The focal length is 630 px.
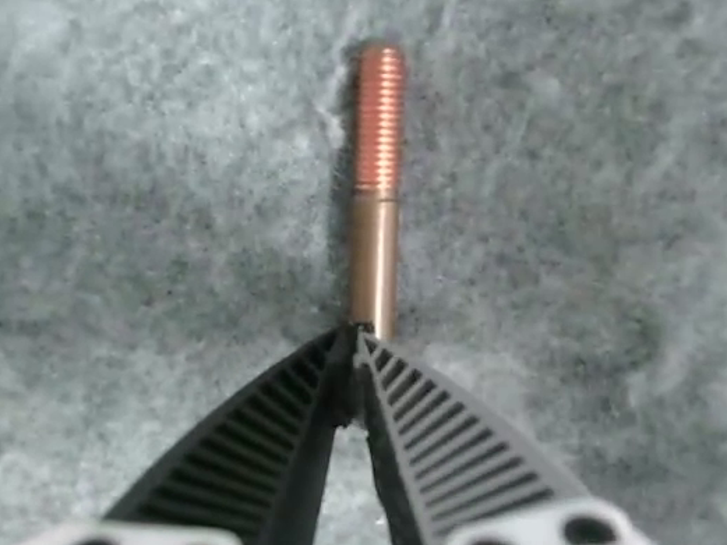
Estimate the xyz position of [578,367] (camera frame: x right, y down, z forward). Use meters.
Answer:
(0.046, 0.020, 0.135)

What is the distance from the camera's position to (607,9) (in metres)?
0.12

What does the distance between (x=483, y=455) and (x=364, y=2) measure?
0.09m

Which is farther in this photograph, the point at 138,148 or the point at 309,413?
the point at 138,148

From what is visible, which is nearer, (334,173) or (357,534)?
(334,173)

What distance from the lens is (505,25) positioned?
11.9 centimetres

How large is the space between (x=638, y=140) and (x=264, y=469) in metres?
0.09

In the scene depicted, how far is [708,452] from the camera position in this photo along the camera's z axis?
13.9 centimetres

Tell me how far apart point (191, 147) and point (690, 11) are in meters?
0.10

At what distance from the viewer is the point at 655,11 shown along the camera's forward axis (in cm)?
11.8

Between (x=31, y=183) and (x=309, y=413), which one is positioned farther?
(x=31, y=183)

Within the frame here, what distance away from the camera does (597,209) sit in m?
0.13

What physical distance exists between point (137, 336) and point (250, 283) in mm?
27

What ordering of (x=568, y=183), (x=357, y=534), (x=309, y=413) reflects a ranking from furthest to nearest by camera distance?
(x=357, y=534) → (x=568, y=183) → (x=309, y=413)

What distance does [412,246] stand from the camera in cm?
13.0

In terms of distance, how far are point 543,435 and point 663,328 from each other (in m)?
0.04

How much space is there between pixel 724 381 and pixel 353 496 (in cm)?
8.5

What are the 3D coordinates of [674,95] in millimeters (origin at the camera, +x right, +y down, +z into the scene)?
(61, -35, 121)

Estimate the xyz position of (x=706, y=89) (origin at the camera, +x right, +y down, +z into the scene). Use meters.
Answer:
(0.067, -0.036, 0.120)

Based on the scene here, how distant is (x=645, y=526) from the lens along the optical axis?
0.471ft

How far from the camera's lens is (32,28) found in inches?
4.81

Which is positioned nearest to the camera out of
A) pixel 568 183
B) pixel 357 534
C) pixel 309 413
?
pixel 309 413

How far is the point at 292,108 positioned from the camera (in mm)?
124
